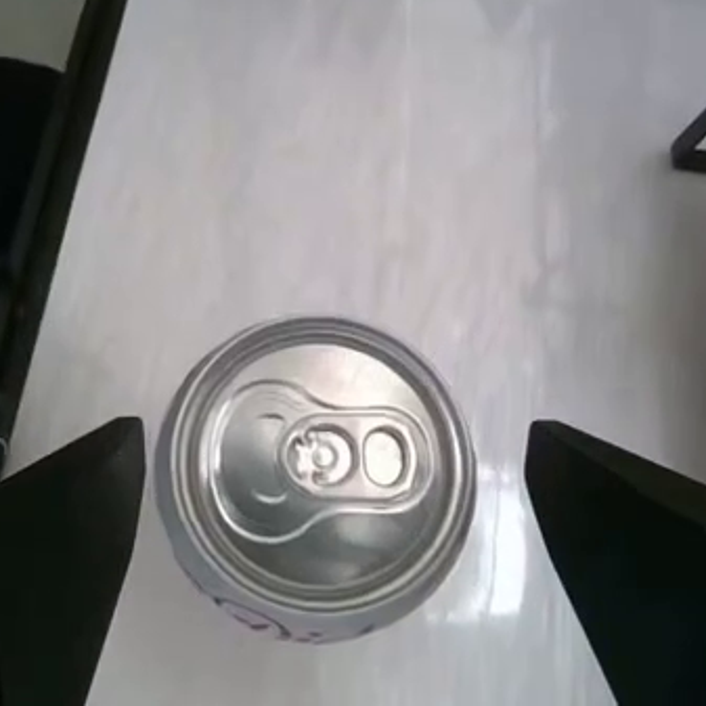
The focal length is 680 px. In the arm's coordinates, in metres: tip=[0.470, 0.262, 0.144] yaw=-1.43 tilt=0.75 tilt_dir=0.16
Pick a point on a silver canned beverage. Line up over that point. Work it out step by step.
Silver canned beverage: pixel (317, 478)
Where the gripper would land: (339, 458)
Gap right in the image ≈ -0.005 m
Gap up in the image ≈ -0.003 m
Image right, in the arm's axes = (cos(yaw), sin(yaw)) = (cos(-1.43), sin(-1.43)) = (0.140, -0.990)
Image up, in the arm's axes = (-sin(yaw), cos(yaw)) = (0.990, 0.140)
Move = gap right × image right + gap up × image up = -0.005 × (0.140, -0.990) + (-0.003) × (0.990, 0.140) = (-0.004, 0.005) m
New position = tip + move = (0.470, 0.262) + (-0.004, 0.005) = (0.466, 0.267) m
Distance to move = √((-0.004)² + 0.005²) = 0.006 m
Lined up before moving (within 0.02 m)? 0.006 < 0.02, so yes
